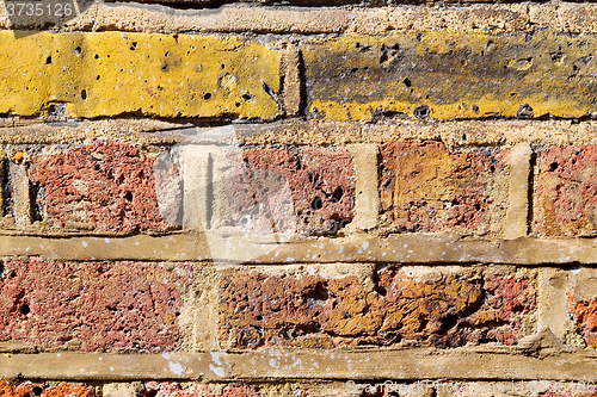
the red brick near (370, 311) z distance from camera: 32.2 centimeters
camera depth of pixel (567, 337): 32.1 centimeters
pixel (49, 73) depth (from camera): 31.5 centimeters
